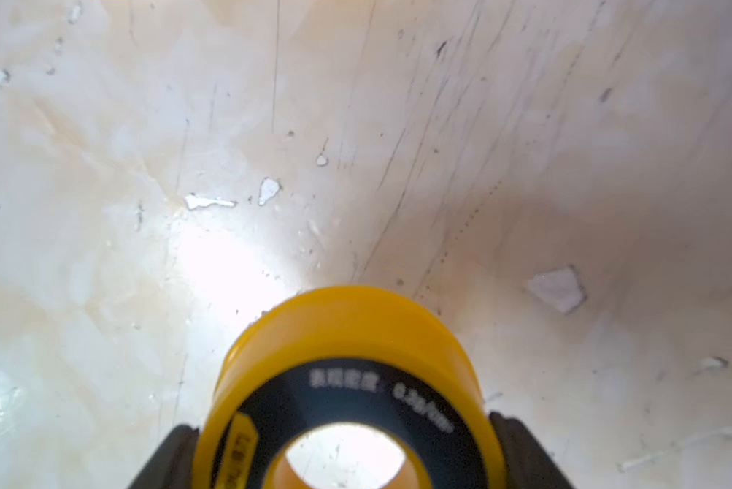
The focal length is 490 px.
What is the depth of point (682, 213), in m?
0.121
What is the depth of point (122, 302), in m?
0.146
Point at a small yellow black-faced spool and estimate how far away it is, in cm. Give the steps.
Position in the image: (351, 355)
Edges: (195, 454), (501, 454)
Apparent span = 501 - 195 = 306 px
True span ≈ 4.8 cm
Depth = focal length · true span / apparent span = 490 · 4.8 / 306 = 7.7 cm
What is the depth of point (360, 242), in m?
0.133
